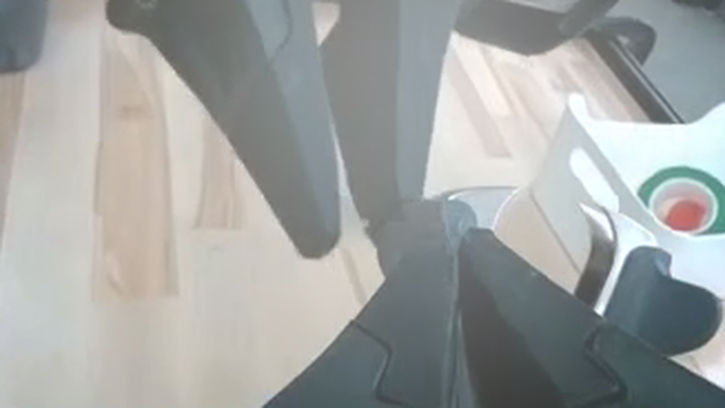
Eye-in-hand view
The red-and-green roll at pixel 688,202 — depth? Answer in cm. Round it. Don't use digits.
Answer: Forty-eight centimetres
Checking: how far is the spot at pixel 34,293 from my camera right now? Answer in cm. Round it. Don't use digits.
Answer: Thirty-seven centimetres
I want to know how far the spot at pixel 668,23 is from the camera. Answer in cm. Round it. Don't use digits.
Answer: Three hundred fifteen centimetres
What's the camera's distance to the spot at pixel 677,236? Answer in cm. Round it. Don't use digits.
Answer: Forty-two centimetres
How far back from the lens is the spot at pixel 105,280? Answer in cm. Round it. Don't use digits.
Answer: Thirty-eight centimetres
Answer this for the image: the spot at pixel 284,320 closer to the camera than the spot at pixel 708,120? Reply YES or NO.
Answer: YES
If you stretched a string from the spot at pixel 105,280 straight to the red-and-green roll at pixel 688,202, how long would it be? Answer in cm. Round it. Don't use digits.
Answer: Thirty-seven centimetres
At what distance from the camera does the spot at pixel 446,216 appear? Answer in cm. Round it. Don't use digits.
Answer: Twelve centimetres
